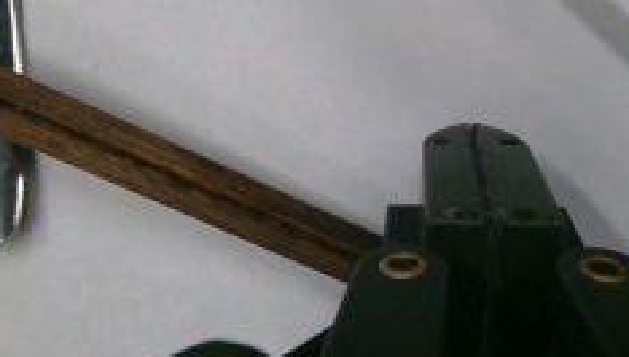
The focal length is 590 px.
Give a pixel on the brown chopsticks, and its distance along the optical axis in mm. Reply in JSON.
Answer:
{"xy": [95, 146], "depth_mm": 122}

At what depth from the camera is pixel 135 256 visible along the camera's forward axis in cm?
11.7

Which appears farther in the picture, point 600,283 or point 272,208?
point 272,208

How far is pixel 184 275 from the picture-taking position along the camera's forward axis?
115 mm

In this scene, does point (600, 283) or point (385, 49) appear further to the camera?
point (385, 49)

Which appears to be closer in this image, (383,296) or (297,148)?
(383,296)

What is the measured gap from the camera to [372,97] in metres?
0.12

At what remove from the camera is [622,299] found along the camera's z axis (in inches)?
2.31

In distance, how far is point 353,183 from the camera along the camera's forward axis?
0.375ft

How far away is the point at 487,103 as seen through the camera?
11.4cm

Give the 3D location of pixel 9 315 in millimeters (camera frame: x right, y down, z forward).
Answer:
(-54, 24, 118)

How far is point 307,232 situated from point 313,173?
1.2 cm

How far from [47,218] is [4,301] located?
0.63 inches

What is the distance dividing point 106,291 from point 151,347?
14 millimetres

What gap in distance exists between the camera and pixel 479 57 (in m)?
0.12

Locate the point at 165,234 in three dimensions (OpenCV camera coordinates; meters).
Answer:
(-0.027, 0.010, 0.117)

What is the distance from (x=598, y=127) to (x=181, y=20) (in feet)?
0.29

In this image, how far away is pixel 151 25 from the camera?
12.8 centimetres
